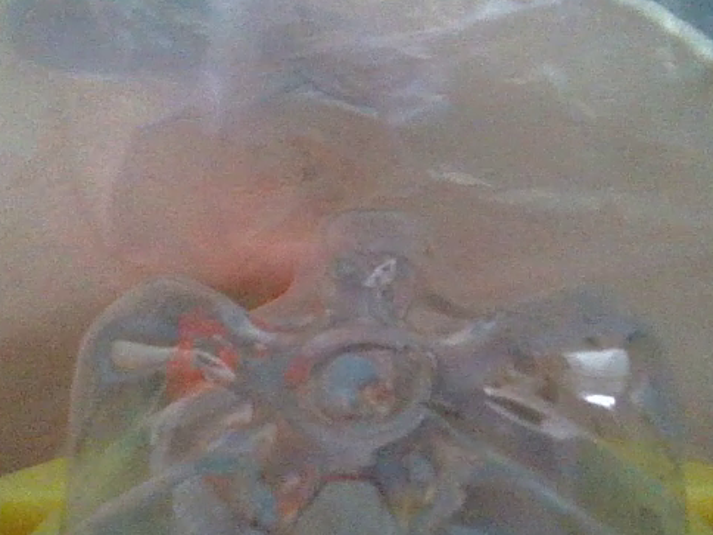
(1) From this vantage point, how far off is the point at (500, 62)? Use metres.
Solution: Around 0.091 metres.
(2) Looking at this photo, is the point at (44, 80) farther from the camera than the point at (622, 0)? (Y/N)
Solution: Y.
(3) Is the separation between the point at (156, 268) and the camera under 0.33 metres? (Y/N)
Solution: Y.
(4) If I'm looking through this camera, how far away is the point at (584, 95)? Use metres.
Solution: About 0.089 metres.
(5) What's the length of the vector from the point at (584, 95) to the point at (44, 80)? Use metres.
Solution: Somewhere around 0.102 metres.
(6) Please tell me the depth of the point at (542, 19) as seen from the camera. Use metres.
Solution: Somewhere near 0.082 metres.
